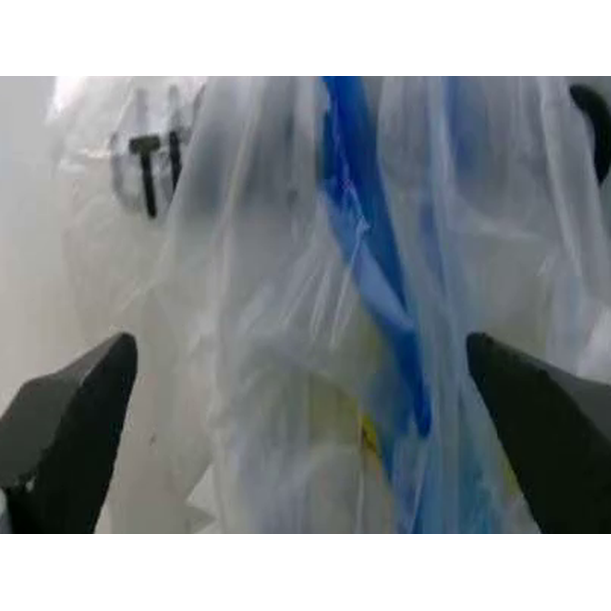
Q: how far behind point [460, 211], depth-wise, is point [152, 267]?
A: Around 54 mm.
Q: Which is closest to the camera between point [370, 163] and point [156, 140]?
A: Point [370, 163].
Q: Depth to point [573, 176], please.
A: Around 190 mm.
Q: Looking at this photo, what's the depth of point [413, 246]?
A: Around 198 mm.
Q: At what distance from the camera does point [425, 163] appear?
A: Around 196 mm.
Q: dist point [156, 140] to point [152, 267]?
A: Around 48 mm.
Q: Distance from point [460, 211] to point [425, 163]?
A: Around 19 mm.
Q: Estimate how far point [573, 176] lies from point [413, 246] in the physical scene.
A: Around 58 mm.
